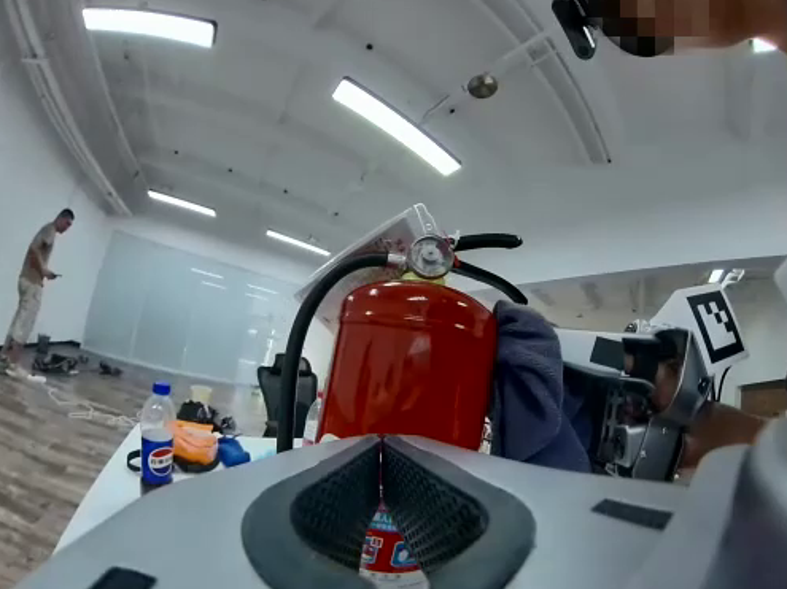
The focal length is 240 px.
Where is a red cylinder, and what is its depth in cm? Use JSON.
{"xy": [415, 345], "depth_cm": 14.0}
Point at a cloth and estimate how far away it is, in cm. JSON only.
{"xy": [528, 377], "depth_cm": 14.6}
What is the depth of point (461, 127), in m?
2.19
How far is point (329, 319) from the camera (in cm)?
24.2
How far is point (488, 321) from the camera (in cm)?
15.6
